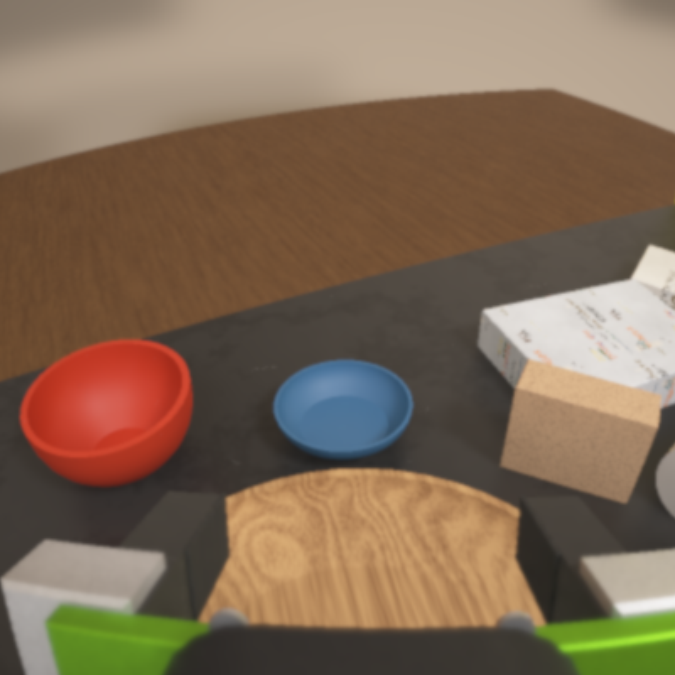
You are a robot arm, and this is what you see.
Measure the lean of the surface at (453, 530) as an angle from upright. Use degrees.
about 57°
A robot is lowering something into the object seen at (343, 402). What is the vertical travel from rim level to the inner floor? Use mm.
about 18 mm
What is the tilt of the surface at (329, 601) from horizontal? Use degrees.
about 0°
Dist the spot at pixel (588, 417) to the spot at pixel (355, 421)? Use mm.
about 140 mm
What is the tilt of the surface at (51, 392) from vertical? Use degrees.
about 8°
